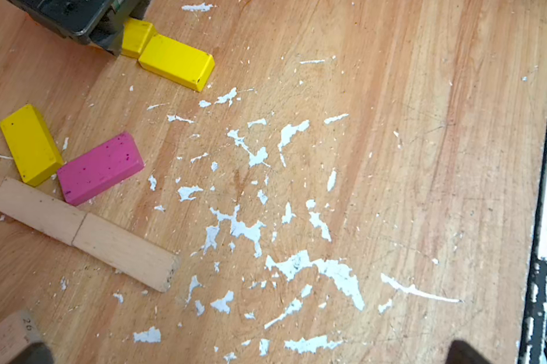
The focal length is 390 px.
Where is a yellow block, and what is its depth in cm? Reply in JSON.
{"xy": [24, 128], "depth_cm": 32.0}
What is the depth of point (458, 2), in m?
0.333
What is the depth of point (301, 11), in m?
0.345
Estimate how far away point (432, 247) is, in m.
0.271
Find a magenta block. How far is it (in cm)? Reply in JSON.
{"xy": [109, 164], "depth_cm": 30.0}
